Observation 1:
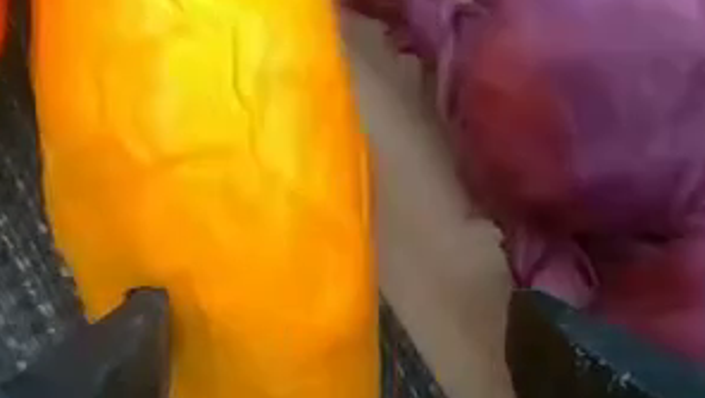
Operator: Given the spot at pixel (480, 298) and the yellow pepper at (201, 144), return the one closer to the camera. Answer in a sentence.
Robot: When the spot at pixel (480, 298) and the yellow pepper at (201, 144) are compared by distance to the camera, the closer is the yellow pepper at (201, 144).
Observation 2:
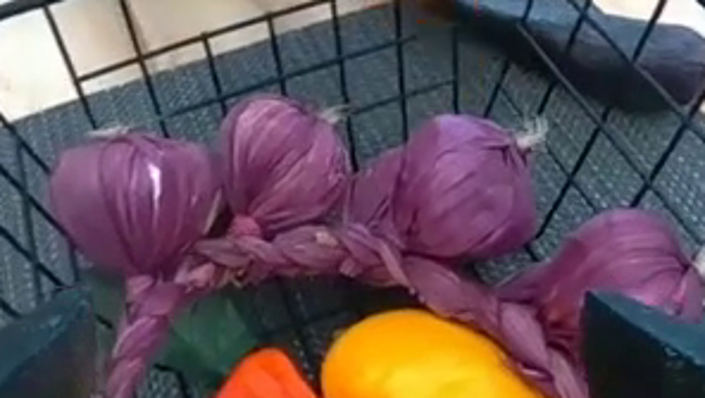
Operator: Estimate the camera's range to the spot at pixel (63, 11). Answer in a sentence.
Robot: Along the camera's viewing axis, the spot at pixel (63, 11) is 17.6 inches out.
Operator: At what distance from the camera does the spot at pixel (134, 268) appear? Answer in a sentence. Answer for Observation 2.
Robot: From the lens, the spot at pixel (134, 268) is about 9.2 inches away.
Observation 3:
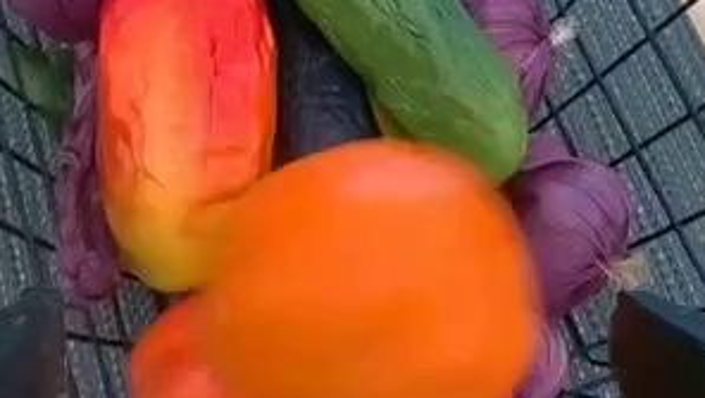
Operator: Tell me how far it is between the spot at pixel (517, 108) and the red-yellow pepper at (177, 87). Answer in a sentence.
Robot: The red-yellow pepper at (177, 87) lies at a distance from the spot at pixel (517, 108) of about 3.9 inches.
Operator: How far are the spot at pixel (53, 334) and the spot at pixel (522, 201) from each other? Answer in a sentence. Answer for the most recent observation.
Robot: A straight line from the spot at pixel (53, 334) to the spot at pixel (522, 201) would be 7.0 inches long.
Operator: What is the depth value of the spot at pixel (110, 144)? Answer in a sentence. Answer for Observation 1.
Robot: The depth of the spot at pixel (110, 144) is 4.4 inches.
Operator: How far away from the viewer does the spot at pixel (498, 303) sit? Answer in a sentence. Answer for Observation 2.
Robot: Measured from the camera, the spot at pixel (498, 303) is 9.7 inches away.
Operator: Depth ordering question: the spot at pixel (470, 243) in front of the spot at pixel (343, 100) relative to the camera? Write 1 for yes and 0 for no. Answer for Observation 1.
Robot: 0
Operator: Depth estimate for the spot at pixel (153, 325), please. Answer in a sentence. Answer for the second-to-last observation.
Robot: The distance from the camera to the spot at pixel (153, 325) is 9.0 inches.
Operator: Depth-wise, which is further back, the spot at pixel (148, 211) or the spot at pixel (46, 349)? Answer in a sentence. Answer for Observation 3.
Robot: In terms of distance to the camera, between the spot at pixel (148, 211) and the spot at pixel (46, 349) the larger belongs to the spot at pixel (148, 211).
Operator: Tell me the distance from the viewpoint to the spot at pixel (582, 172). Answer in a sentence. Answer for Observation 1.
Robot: Along the camera's viewing axis, the spot at pixel (582, 172) is 4.9 inches out.
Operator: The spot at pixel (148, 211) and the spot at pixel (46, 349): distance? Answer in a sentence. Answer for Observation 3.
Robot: The straight-line distance between the spot at pixel (148, 211) and the spot at pixel (46, 349) is 5.3 inches.
